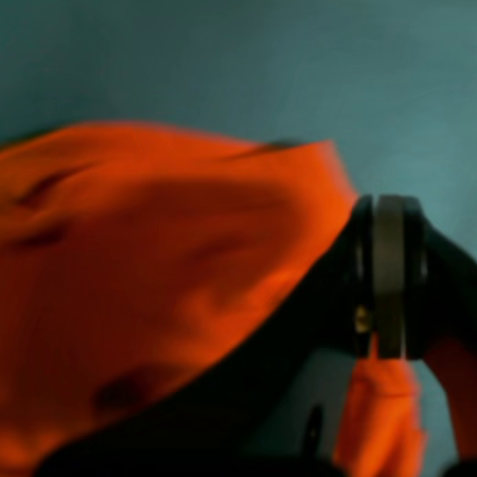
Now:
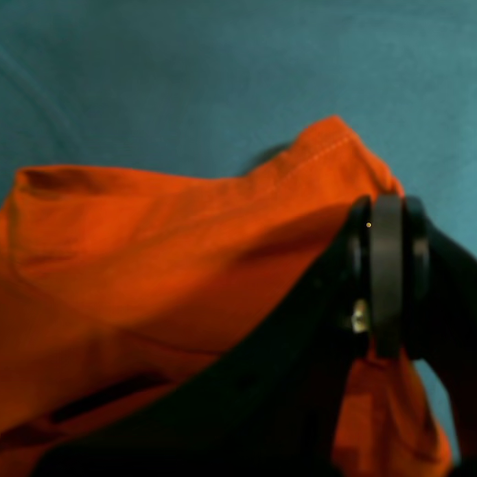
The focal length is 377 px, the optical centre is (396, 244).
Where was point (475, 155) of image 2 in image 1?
out of view
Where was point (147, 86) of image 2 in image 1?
out of view
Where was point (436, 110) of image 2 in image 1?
out of view
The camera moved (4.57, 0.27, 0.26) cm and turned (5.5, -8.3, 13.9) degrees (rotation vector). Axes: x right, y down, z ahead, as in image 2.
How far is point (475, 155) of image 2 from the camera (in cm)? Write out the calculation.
In image 1: out of view, so can't triangulate
Estimated depth: about 17.4 cm
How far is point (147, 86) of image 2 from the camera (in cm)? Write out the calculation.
In image 1: out of view, so can't triangulate
Estimated depth: about 16.3 cm
